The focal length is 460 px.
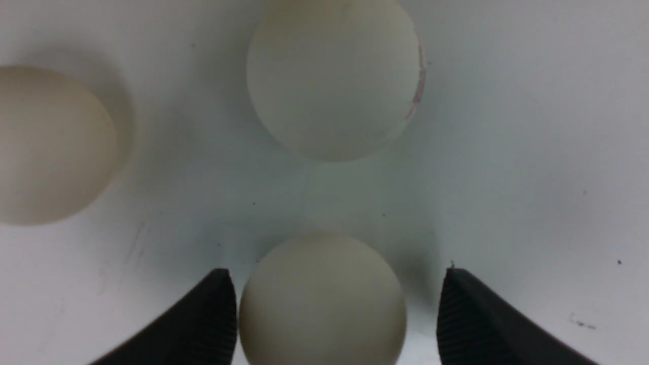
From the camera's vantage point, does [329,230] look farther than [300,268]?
Yes

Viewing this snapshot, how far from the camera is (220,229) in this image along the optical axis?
13.9cm

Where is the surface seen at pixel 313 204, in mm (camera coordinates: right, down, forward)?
(-4, 5, 135)

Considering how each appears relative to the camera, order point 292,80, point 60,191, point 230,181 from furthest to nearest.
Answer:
point 230,181
point 60,191
point 292,80

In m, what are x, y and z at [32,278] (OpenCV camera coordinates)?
(-0.096, 0.029, 0.149)

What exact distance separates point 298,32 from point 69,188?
0.07m

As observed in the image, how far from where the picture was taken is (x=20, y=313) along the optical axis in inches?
5.95

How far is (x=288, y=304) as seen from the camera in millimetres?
100

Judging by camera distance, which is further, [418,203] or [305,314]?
[418,203]

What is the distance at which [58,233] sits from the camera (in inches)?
5.78

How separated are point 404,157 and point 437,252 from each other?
1.14 inches

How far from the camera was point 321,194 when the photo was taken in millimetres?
134

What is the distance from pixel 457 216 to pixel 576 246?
0.03 meters

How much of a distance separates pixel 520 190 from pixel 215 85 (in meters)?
0.09

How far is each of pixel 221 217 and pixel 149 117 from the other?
3.8 cm

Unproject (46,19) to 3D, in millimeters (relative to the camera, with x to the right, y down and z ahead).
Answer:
(-86, -52, 141)

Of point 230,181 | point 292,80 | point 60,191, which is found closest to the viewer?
point 292,80

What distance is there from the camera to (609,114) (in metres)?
0.12

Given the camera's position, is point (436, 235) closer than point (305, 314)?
No

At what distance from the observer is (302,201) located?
135mm

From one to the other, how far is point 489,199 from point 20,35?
0.15 metres

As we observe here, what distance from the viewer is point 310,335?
0.323 ft

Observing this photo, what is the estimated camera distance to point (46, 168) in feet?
0.37
